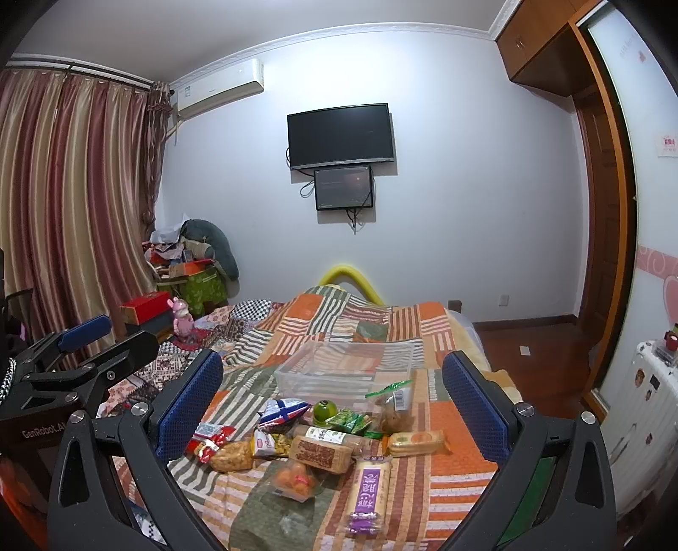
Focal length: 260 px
<question>What's the distance from my viewpoint to the spot at (391, 173)? Roughly is fine.</question>
<answer>1.7 m.</answer>
<question>What's the distance from my viewpoint to the purple-wrapped bar at (368, 492)? Roughly is fine.</question>
<answer>0.2 m.</answer>
<question>What's the distance from my viewpoint to the spot at (520, 334)? Roughly is fine.</question>
<answer>1.6 m.</answer>
